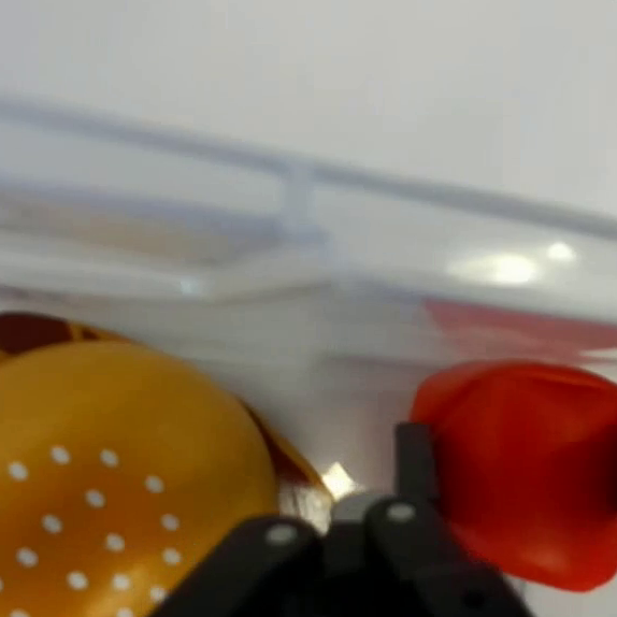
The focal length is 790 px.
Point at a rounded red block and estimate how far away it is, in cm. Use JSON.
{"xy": [532, 484], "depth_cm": 15.7}
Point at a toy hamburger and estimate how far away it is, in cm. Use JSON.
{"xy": [72, 511], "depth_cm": 14.0}
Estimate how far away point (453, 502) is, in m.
0.159
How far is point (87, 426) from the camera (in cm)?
14.2
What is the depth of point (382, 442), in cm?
19.9
